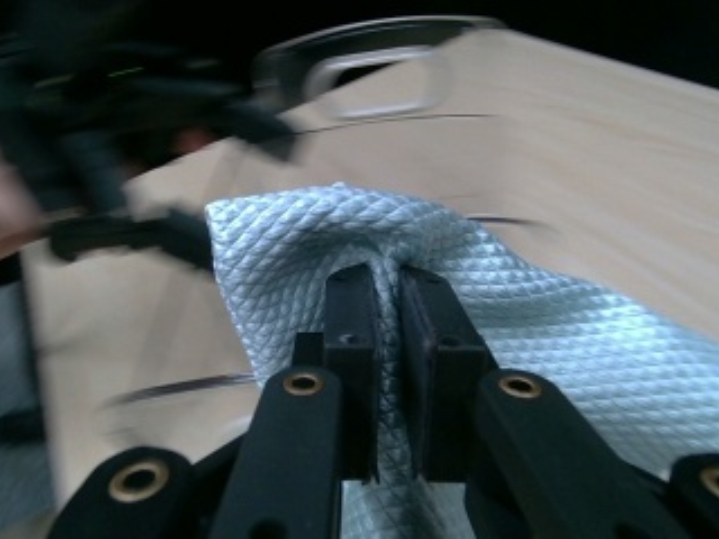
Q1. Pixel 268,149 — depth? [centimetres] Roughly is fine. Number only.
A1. 25

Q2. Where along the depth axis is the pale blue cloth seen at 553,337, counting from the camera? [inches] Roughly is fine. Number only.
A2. 4

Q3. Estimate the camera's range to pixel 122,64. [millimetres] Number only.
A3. 215

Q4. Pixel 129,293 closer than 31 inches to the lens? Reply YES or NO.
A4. YES

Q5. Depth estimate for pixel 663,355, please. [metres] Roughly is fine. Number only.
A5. 0.10

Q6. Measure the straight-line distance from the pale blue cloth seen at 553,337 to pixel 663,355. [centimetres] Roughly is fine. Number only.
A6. 2

